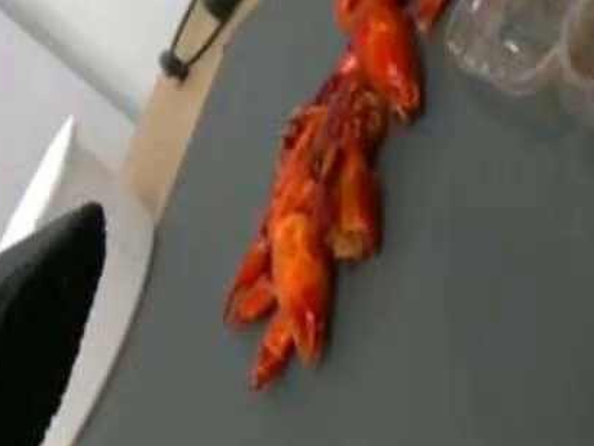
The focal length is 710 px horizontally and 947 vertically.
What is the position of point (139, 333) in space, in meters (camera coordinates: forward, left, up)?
(0.518, 0.113, -0.060)

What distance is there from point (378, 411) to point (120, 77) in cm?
113.7

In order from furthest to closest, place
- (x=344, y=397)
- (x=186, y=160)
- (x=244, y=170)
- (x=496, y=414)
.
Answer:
(x=186, y=160)
(x=244, y=170)
(x=344, y=397)
(x=496, y=414)

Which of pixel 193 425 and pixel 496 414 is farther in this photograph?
pixel 193 425

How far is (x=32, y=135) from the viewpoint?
1.233 metres

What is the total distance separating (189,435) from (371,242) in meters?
0.145

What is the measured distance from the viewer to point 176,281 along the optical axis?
1.632 ft

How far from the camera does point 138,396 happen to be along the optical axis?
46.4cm

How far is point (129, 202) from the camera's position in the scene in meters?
0.570

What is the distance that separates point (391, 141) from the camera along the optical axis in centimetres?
31.3

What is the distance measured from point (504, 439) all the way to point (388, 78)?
146mm

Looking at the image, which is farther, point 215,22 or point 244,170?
point 215,22

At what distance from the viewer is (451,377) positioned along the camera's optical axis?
0.721ft

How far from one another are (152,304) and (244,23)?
23.0 cm

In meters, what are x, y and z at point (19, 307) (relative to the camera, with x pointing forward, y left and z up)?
(0.096, 0.037, -0.008)

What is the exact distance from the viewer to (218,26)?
0.742 m

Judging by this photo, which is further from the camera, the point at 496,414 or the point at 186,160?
the point at 186,160

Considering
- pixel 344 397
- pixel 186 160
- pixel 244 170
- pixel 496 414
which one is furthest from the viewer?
pixel 186 160

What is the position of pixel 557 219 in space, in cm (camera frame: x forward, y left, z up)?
(20.9, -7.9, 0.1)

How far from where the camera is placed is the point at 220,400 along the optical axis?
1.164 ft

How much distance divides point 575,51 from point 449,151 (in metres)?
0.084

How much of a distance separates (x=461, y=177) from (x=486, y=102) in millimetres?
25

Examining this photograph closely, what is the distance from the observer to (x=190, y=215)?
535mm
